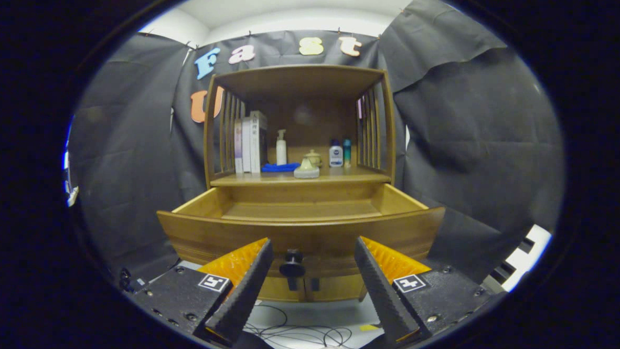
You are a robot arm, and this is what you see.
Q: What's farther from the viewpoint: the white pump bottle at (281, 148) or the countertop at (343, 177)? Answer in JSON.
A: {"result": "white pump bottle"}
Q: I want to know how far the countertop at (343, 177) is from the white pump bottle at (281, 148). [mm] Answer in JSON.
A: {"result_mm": 353}
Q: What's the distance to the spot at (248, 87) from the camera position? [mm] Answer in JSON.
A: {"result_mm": 526}
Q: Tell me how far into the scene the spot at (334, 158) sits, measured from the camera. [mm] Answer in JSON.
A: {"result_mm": 739}
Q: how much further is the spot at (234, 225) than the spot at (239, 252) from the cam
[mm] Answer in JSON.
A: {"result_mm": 87}
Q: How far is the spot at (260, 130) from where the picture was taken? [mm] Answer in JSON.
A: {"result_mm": 633}
